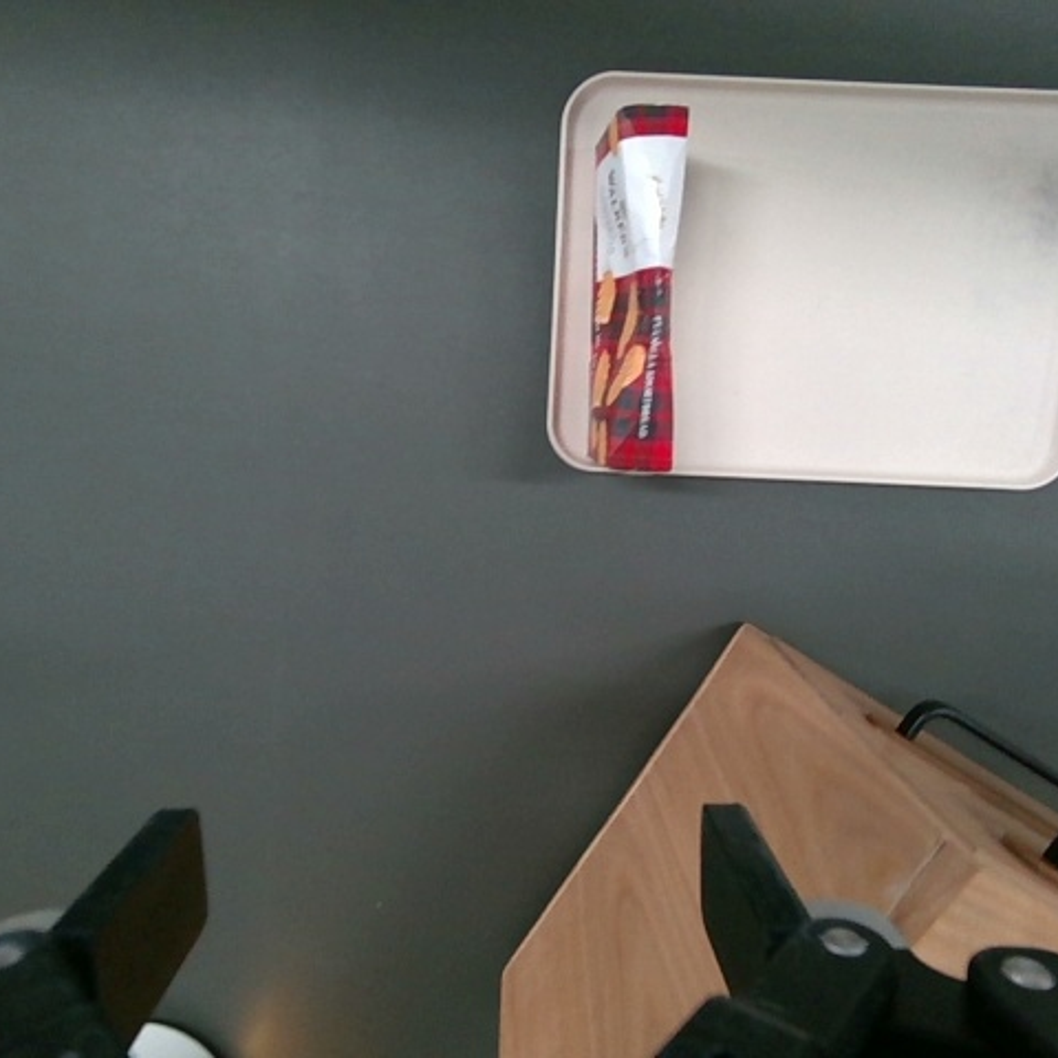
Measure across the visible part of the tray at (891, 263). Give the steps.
Physical span ≈ 26.4 cm
Edge pixels: (829, 478), (846, 84)
Apparent span = √((846 - 829)² + (478 - 84)²) = 394 px
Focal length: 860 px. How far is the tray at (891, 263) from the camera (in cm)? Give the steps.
Depth = focal length · physical span / apparent span = 860 · 26.4 / 394 = 57.6 cm
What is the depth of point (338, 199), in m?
0.59
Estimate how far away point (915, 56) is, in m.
0.56
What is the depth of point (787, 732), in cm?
49.5
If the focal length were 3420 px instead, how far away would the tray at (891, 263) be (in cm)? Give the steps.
Depth = focal length · physical span / apparent span = 3420 · 26.4 / 394 = 229.2 cm
